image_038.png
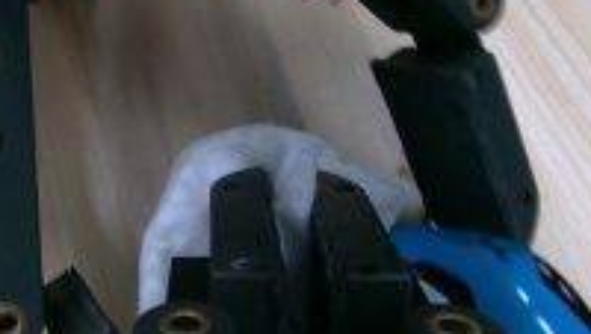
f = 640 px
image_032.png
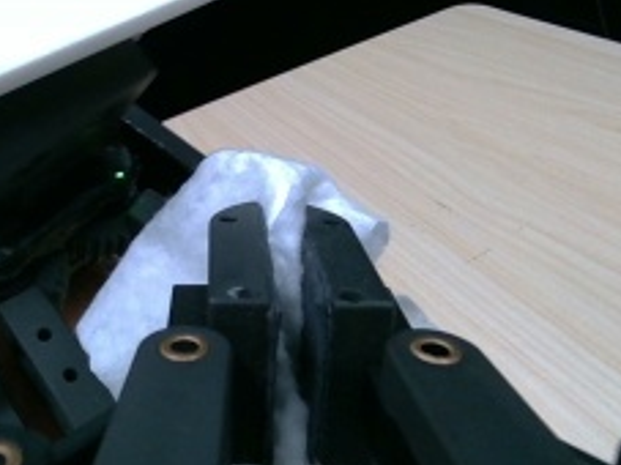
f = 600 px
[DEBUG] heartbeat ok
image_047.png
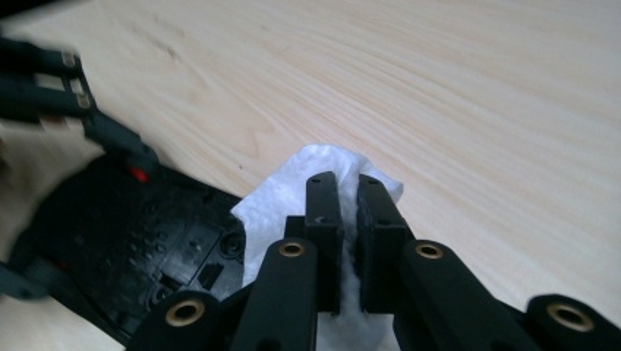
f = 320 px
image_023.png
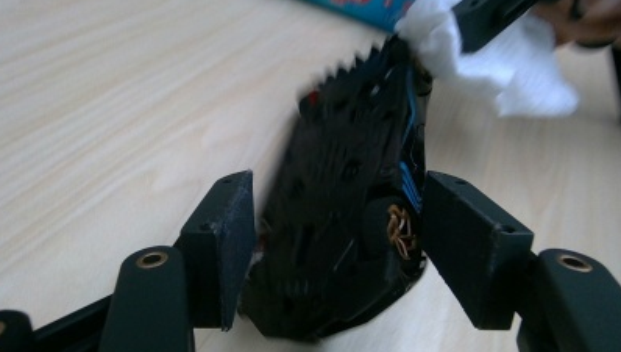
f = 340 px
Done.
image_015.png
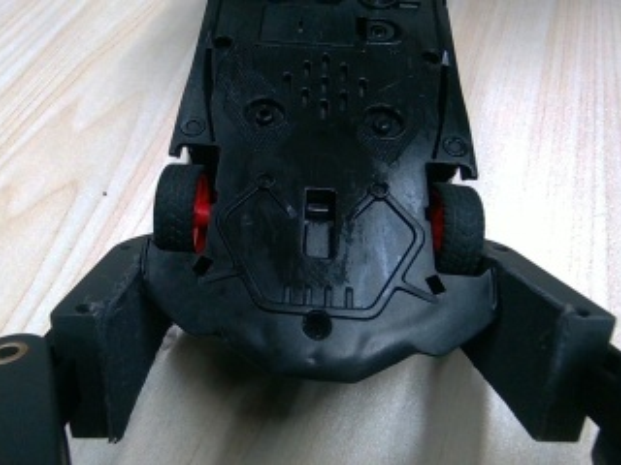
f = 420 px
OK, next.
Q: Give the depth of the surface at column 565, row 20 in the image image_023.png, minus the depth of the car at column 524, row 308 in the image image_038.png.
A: 7.1 centimeters
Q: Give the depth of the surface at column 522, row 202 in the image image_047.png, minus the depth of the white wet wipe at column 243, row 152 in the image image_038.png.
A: 5.8 centimeters
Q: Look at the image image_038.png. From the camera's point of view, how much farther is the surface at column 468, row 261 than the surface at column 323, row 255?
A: about 2.9 centimeters
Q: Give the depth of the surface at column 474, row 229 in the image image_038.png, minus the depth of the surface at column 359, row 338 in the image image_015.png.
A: 4.2 centimeters
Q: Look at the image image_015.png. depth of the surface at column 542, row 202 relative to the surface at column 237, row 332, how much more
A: about 5.5 centimeters
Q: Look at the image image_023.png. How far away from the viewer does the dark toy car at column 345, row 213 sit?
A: about 9.7 centimeters
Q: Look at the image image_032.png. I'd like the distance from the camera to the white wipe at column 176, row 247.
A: about 9.5 centimeters
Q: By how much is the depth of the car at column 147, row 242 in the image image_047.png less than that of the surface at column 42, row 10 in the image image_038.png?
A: 2.9 centimeters
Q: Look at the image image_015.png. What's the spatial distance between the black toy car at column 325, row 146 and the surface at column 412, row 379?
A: about 5.9 centimeters
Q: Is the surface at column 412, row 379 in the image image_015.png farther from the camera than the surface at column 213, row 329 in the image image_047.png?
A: yep
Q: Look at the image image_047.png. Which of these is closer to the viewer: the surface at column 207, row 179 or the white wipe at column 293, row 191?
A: the white wipe at column 293, row 191
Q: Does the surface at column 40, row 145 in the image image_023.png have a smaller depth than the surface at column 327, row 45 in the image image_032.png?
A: yep
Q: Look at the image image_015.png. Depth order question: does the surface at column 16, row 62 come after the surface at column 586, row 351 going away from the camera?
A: yep
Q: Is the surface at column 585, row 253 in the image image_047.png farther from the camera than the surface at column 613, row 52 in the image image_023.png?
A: nope
